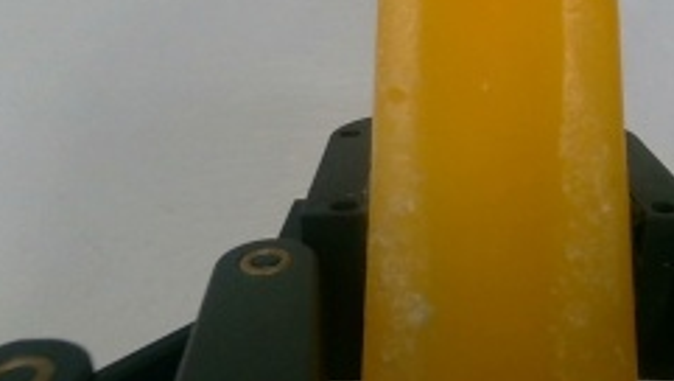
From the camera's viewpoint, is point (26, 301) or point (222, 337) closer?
point (222, 337)

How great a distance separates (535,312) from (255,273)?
34 millimetres

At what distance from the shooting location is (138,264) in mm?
166

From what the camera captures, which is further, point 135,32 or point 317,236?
point 135,32

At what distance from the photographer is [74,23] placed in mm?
182

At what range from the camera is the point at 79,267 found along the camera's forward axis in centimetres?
16.6

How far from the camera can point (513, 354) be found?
66mm

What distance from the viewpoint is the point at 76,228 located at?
16.9cm

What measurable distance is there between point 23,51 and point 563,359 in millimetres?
169

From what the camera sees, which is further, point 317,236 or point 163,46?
point 163,46

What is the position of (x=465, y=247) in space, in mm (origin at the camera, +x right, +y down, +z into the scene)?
(15, 7, 70)

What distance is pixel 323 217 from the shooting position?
0.273 feet

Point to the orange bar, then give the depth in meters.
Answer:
(496,197), 0.071 meters

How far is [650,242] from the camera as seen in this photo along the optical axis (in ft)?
0.242

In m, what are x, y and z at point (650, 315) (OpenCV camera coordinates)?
(0.042, 0.017, 0.077)

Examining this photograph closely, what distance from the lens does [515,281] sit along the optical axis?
68mm

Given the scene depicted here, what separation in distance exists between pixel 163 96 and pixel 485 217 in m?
0.127

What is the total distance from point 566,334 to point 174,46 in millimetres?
145
